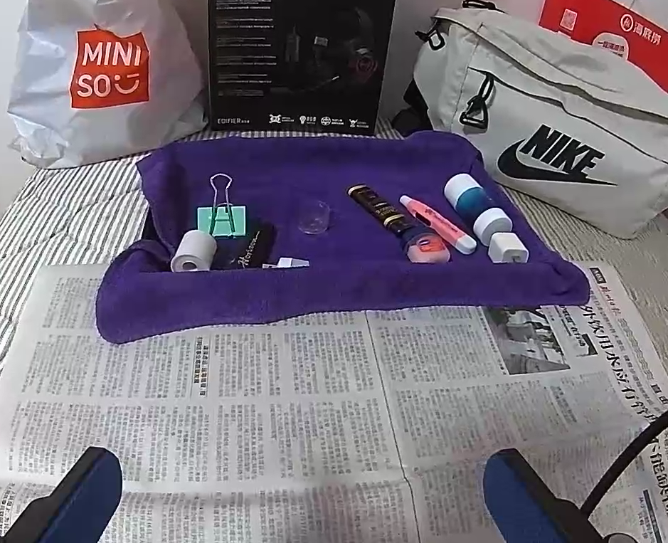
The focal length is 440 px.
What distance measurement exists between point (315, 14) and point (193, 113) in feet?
0.623

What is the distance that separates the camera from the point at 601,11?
0.429 m

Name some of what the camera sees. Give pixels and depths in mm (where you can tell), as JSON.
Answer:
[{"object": "clear cup", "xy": [314, 218]}, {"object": "black-and-gold tube", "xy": [378, 207], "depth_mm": 401}, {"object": "purple towel", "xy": [346, 289], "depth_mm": 307}, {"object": "pink highlighter", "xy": [435, 225], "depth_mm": 396}, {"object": "white block", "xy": [509, 250], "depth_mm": 349}, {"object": "small white roll", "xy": [193, 251], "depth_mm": 309}]

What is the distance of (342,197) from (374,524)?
304 millimetres

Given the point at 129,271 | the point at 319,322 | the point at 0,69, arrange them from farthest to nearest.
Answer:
the point at 0,69
the point at 319,322
the point at 129,271

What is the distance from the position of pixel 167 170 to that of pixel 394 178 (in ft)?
0.769

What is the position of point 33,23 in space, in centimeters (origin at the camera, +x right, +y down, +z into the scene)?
(-30.8, -28.1, 32.9)

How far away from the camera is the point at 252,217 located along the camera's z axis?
0.387 m

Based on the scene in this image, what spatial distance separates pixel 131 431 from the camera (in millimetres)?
229

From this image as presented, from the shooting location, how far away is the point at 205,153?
1.394ft

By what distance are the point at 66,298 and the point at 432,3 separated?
0.567 meters

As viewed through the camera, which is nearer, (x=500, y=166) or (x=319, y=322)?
(x=319, y=322)

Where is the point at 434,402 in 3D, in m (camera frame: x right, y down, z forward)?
(0.066, 0.083, 0.269)

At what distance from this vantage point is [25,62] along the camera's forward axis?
1.160 feet

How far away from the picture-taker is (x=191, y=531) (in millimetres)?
187

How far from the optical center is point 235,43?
450 mm

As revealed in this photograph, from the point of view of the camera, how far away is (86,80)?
37.1 centimetres

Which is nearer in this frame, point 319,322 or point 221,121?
point 319,322
